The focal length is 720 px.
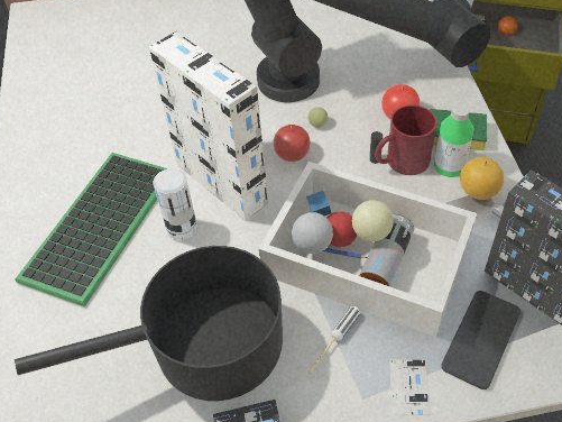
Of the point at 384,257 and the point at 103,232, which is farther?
the point at 103,232

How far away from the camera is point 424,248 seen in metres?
1.21

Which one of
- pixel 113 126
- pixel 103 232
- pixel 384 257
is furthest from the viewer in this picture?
pixel 113 126

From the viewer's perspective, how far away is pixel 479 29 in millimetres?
1345

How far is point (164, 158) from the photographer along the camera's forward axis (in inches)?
53.77

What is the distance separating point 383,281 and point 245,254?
22.0cm

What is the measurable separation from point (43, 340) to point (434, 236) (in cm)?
65.6

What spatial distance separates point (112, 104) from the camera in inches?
57.63

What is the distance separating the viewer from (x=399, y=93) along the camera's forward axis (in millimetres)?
1349

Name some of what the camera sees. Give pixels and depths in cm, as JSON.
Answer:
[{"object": "phone", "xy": [481, 339], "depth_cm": 109.0}, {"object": "card", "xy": [408, 387], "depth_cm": 105.7}, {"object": "keyboard", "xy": [93, 230], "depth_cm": 124.7}, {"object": "can", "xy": [388, 253], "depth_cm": 114.1}]

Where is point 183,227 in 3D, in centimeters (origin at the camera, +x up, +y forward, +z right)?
(-2.7, 121.4, -16.3)

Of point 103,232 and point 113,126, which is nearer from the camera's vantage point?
point 103,232

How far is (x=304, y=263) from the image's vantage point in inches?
43.82

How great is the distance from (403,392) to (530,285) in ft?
0.86

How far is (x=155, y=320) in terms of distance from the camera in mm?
1101

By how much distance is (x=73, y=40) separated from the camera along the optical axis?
159.6cm

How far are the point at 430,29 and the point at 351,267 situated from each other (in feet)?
1.61

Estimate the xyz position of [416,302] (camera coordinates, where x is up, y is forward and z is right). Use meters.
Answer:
(-0.136, 1.060, 0.202)
